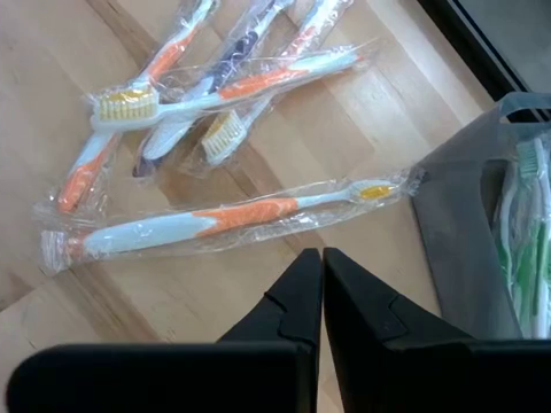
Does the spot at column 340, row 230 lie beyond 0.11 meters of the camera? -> yes
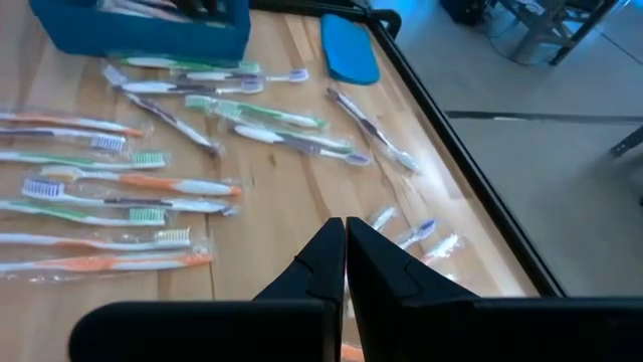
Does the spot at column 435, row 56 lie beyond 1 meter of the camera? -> yes
